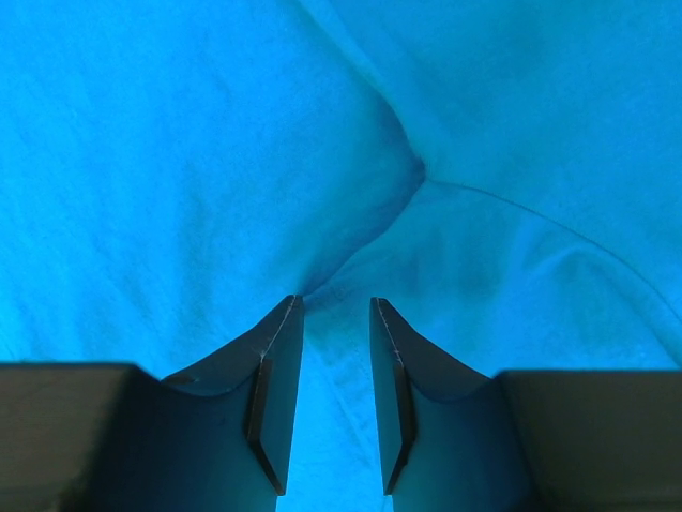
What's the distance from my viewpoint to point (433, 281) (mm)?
160 millimeters
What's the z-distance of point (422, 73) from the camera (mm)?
133 millimeters
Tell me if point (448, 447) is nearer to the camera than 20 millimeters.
no
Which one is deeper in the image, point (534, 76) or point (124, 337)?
point (124, 337)
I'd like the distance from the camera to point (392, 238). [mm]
154 millimeters
